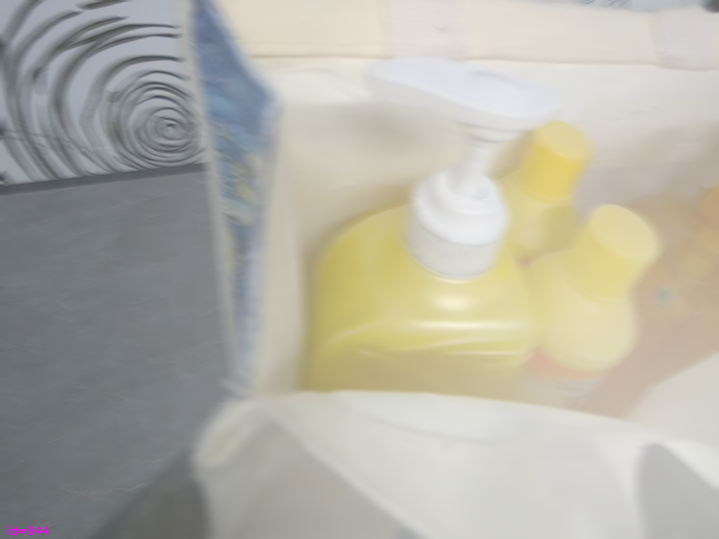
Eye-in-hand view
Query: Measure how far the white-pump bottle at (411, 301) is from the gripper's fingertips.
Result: 69 mm.
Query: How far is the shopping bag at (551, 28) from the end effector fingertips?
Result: 202 mm.
